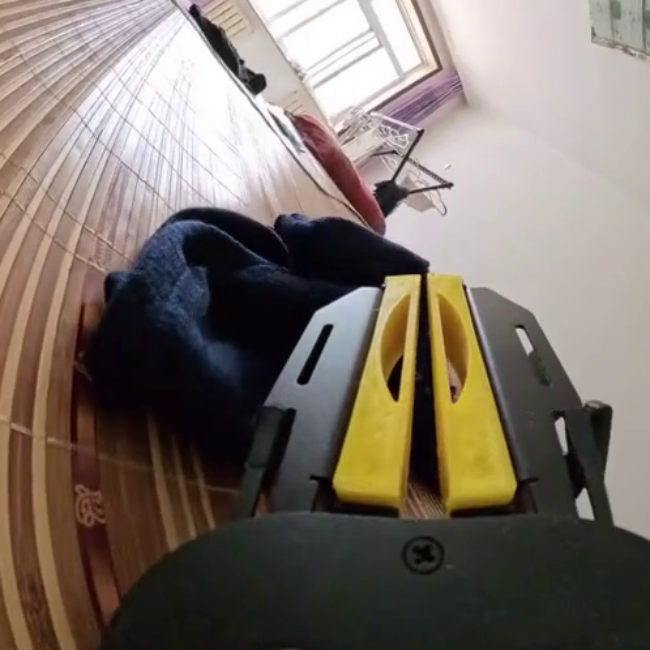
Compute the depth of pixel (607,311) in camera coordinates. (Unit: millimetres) 3142 mm.
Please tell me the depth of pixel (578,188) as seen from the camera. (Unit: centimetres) 375.8 cm.
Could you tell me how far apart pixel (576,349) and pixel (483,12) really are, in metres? 4.495 m.
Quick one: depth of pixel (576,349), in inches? 127.8 in.
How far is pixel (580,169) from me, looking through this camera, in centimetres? 383.3 cm.
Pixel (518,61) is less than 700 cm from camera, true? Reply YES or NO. YES.
